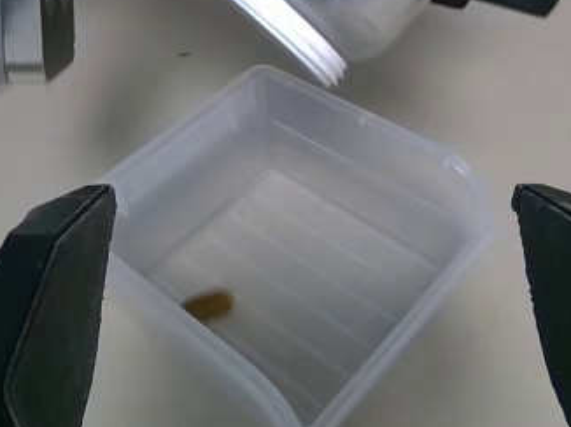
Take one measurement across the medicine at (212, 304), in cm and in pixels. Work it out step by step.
Physical size ≈ 1.6 cm
Opposite edges: (188, 312), (231, 298)
Size in the image = √((231 − 188)² + (312 − 298)²) = 45 px
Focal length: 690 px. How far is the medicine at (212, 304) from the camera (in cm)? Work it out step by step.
Distance = focal length × physical size / size in the image = 690 × 1.6 / 45 = 24.5 cm
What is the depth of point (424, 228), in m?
0.26
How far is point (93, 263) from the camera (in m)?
0.11
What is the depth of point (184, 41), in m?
0.37
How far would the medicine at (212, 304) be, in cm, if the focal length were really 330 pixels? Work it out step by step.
Distance = focal length × physical size / size in the image = 330 × 1.6 / 45 = 11.7 cm
